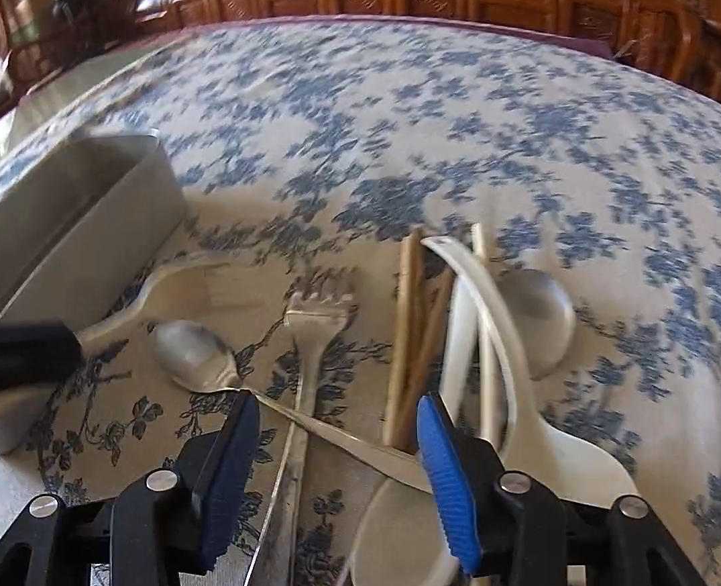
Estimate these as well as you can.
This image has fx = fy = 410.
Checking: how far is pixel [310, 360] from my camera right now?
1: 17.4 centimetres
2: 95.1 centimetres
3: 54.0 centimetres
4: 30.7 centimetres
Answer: 1: 17.4 centimetres
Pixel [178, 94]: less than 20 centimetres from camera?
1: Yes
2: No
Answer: 2: No
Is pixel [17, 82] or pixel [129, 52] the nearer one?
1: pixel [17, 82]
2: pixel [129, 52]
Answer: 2: pixel [129, 52]
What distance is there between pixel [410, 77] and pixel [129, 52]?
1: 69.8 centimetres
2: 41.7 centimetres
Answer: 1: 69.8 centimetres
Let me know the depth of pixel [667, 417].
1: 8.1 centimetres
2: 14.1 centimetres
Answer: 2: 14.1 centimetres
